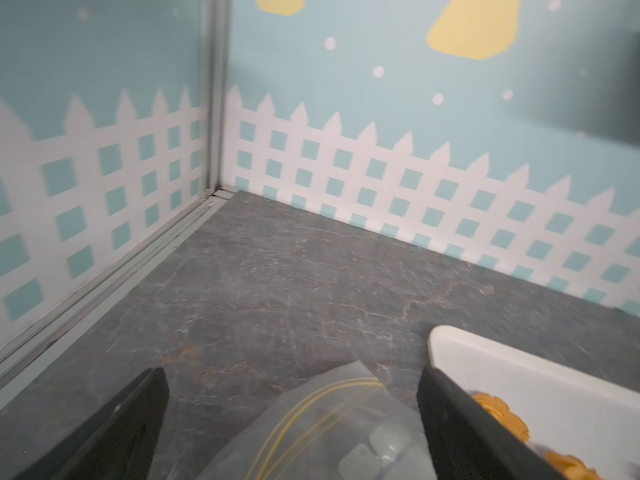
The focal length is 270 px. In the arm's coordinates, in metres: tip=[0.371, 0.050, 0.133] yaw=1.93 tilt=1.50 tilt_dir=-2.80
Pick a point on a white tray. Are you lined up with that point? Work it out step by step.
White tray: at (589, 419)
Going straight down, the gripper lands: below the picture
Error right in the picture ≈ 0.314 m
Error up in the picture ≈ 0.077 m
Picture right, in the arm's axes = (cos(yaw), sin(yaw)) = (cos(1.93), sin(1.93)) = (-0.352, 0.936)
Picture up, in the arm's axes = (-sin(yaw), cos(yaw)) = (-0.936, -0.352)
Move = error right × picture right + error up × picture up = 0.314 × (-0.352, 0.936) + 0.077 × (-0.936, -0.352) = (-0.183, 0.267) m
Target = tip + move = (0.371, 0.050) + (-0.183, 0.267) = (0.188, 0.317) m
Distance to move = √((-0.183)² + 0.267²) = 0.324 m
Lined up (within 0.02 m)? 0.324 ≥ 0.02, so no
